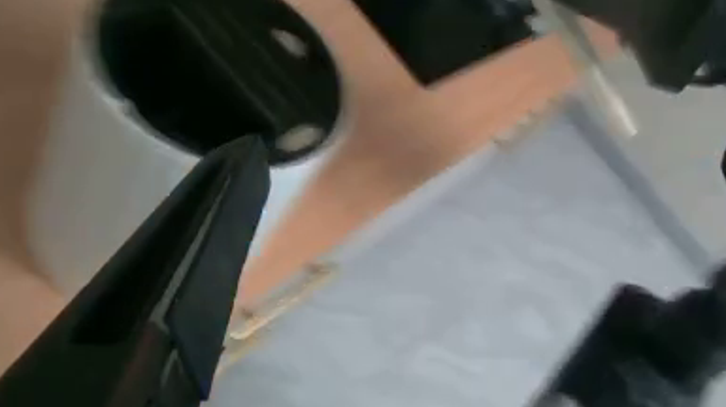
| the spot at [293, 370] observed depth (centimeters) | 134 |
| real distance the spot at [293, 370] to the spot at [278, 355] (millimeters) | 46 |
